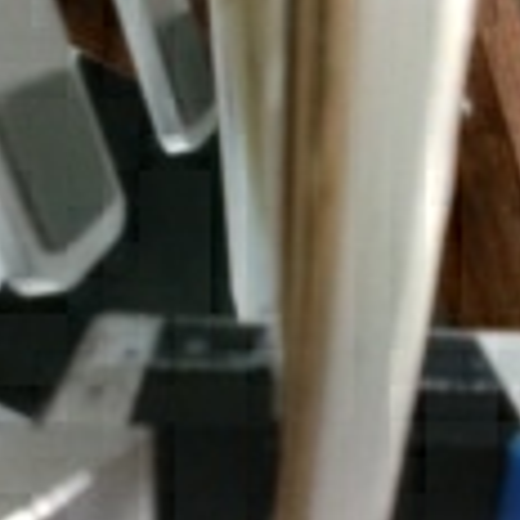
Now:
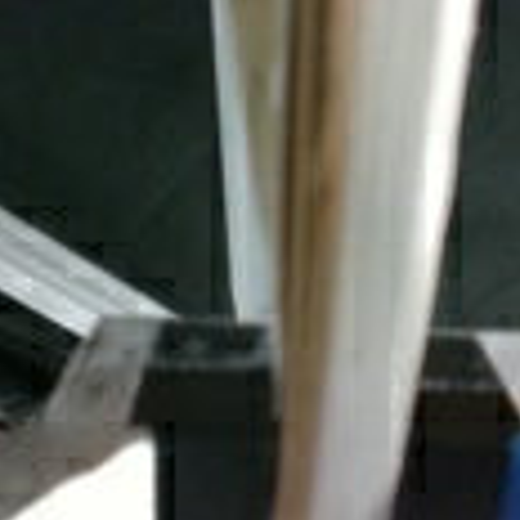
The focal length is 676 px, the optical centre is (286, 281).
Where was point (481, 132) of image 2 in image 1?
out of view
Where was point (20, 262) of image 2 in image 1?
out of view
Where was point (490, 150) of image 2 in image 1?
out of view
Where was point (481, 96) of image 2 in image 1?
out of view
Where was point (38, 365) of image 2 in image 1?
out of view
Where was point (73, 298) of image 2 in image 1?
out of view
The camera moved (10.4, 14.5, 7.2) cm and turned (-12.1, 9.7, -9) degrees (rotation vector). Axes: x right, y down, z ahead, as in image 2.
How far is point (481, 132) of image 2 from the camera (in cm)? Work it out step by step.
In image 1: out of view, so can't triangulate
Depth ≈ 63.4 cm
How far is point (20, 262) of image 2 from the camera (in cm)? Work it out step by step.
In image 1: out of view, so can't triangulate
Depth ≈ 49.7 cm
